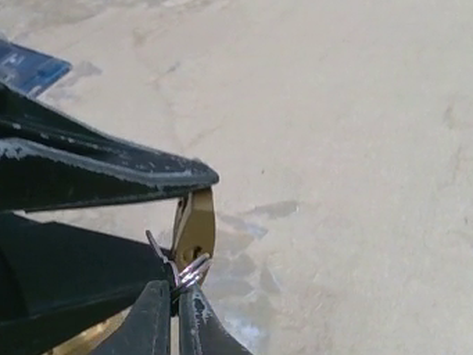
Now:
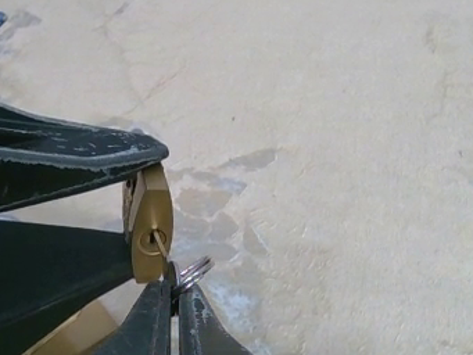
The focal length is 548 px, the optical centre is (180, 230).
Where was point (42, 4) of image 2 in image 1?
[104, 58]
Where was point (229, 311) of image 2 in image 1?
[240, 340]
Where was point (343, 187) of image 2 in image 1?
[355, 241]
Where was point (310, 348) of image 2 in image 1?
out of view
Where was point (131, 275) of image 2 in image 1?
moved
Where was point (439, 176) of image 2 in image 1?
[443, 239]
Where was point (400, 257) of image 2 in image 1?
[400, 307]
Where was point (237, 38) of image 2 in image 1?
[274, 101]
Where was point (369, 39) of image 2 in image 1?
[393, 112]
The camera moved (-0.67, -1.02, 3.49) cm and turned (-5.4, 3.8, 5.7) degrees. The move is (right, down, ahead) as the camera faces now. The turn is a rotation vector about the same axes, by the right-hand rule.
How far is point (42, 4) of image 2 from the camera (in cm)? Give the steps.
Match in image 1: (104, 58)
Lens distortion: small
With the camera's turn undone = (104, 58) rotated by (5.4, -3.8, -5.7) degrees = (43, 8)
Shift in y = 8 - 4 = 4 px, too small to triangulate
Depth by eye ~ 44.1 cm
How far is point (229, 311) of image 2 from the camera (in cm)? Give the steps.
Match in image 1: (240, 340)
Lens distortion: small
With the camera's turn undone = (240, 340) rotated by (5.4, -3.8, -5.7) degrees = (211, 282)
Shift in y = 282 - 311 = -29 px
Pixels from centre = 282 - 230 = 52 px
Depth = (focal length * move down - pixels from centre * move ahead) / shift = (548 * (-1.02) - 52 * 3.49) / (-29) = (-558.96 - 181.48) / (-29) = -740.44 / (-29) = 25.5 cm
